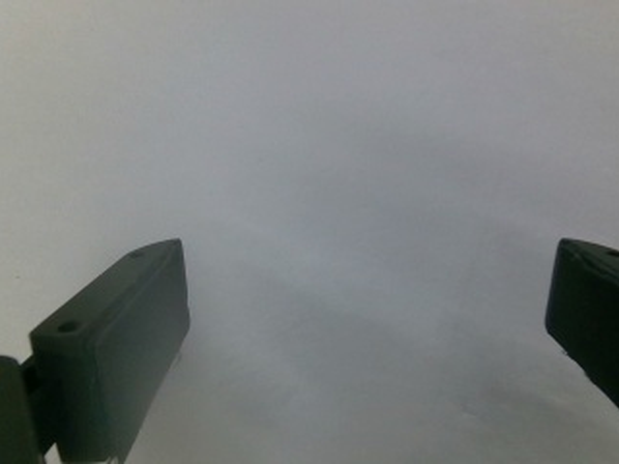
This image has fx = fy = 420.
Input: Hey, which is nearer the camera, the surface at (x=380, y=304) or the surface at (x=149, y=103)?
Output: surface at (x=380, y=304)
Input: Does the surface at (x=289, y=358) lie beyond 80 millimetres of the camera? Answer yes or no.
Output: yes
Input: the depth at the surface at (x=507, y=337)? Measure in millimeters. Number only.
Output: 121
Input: I need to know which of the surface at (x=136, y=45) and the surface at (x=378, y=269) is farther from the camera.
Output: surface at (x=136, y=45)
Input: How far back from the lens is the surface at (x=416, y=103)? Measure in millimeters. Number only.
Output: 166
Input: Distance from the surface at (x=136, y=45) to the surface at (x=380, y=304)? Measure in millimeters. Number only.
Output: 158
Input: How far apart, point to point, are the surface at (x=378, y=269) and the surface at (x=289, y=358)? Measure in millimeters. Number only.
Output: 39
